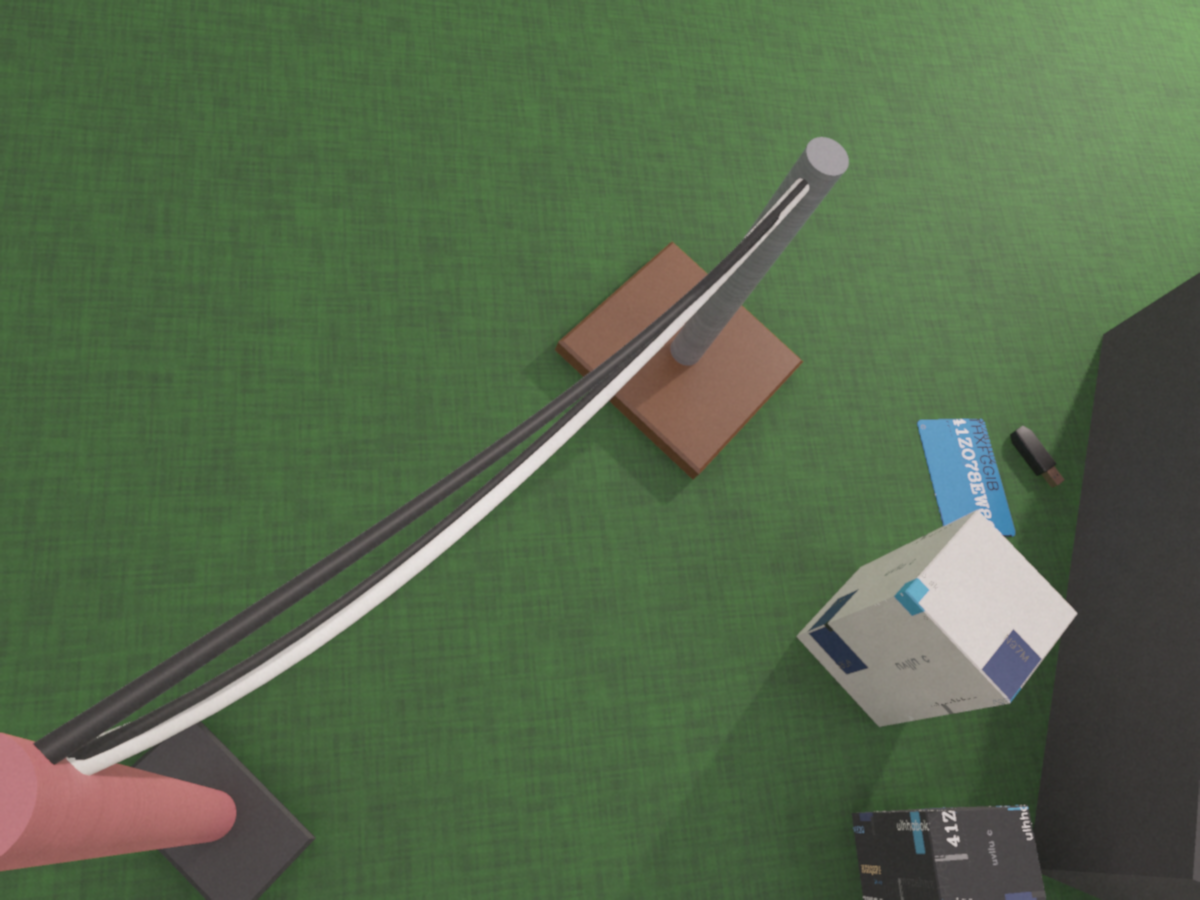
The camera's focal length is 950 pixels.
**Question:** For this image, is the spot at pixel (1121, 318) less than 300 millimeters away from the camera?
**Answer:** no

**Question:** Work out how far the box at (939, 625) is from the camera's viewpoint. Tell me briefly.
**Answer:** The box at (939, 625) is at a depth of 460 millimeters.

**Question:** Okay, how far behind the spot at pixel (380, 669) does the plug at (1036, 455) sit? Use a full sentence.
**Answer:** The depth gap between the spot at pixel (380, 669) and the farther plug at (1036, 455) is 148 millimeters.

